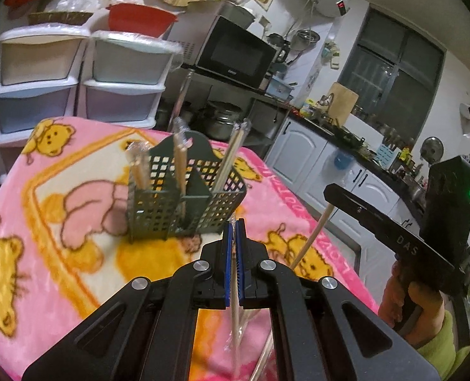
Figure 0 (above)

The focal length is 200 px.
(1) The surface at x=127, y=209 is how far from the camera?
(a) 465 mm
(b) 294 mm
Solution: (b)
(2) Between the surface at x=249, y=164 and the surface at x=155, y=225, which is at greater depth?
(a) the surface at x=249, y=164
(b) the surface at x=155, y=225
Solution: (a)
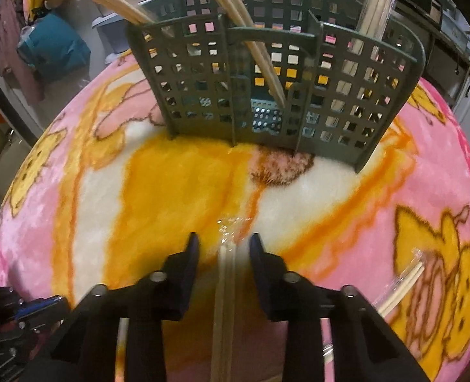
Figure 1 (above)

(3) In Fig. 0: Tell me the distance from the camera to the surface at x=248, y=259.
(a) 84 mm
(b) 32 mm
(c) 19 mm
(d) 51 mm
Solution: (a)
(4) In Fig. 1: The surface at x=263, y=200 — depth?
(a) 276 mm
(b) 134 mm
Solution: (b)
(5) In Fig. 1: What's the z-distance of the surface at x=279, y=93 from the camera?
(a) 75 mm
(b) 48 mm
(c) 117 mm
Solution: (c)
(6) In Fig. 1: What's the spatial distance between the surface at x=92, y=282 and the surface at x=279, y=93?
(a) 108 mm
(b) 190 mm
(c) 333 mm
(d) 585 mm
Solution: (b)
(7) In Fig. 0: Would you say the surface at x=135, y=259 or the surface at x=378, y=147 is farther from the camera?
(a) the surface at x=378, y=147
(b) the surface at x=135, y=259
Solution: (a)
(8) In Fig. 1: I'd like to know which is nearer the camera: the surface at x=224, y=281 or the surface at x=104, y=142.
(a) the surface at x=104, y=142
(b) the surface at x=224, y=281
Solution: (b)
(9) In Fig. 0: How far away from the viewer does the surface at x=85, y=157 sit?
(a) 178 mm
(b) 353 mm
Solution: (b)
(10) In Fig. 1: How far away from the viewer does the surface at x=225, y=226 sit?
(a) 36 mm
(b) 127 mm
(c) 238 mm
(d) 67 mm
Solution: (b)
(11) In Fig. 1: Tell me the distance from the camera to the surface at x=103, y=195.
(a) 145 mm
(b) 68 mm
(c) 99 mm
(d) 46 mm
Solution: (a)
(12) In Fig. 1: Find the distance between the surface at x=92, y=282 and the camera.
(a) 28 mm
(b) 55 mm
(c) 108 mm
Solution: (c)
